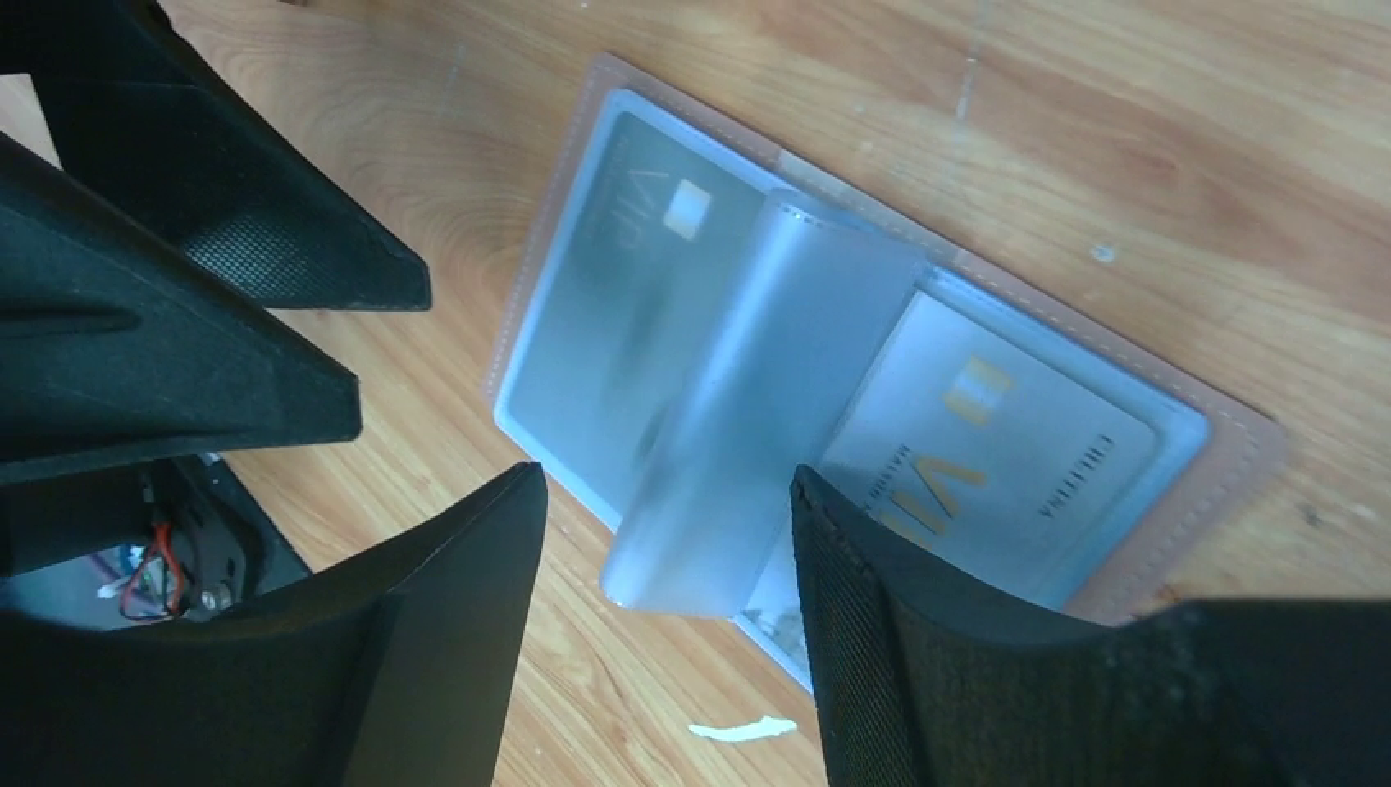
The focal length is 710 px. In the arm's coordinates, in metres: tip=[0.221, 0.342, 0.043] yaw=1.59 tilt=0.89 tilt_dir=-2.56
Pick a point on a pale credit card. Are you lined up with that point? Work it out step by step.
Pale credit card: pixel (983, 454)
Going straight down, the gripper lands at: (660, 482)
Error right in the image ~ 0.060 m
Error up in the image ~ 0.011 m
Image right, in the arm's axes = (cos(yaw), sin(yaw)) = (cos(1.59), sin(1.59)) = (-0.019, 1.000)
Image up, in the arm's axes = (-sin(yaw), cos(yaw)) = (-1.000, -0.019)
Move = error right * image right + error up * image up = 0.060 * (-0.019, 1.000) + 0.011 * (-1.000, -0.019) = (-0.012, 0.060) m
Target = tip + move = (0.221, 0.342) + (-0.012, 0.060) = (0.209, 0.402) m
Distance to move = sqrt((-0.012)**2 + 0.060**2) = 0.061 m
Lined up (within 0.02 m)? 0.061 >= 0.02, so no
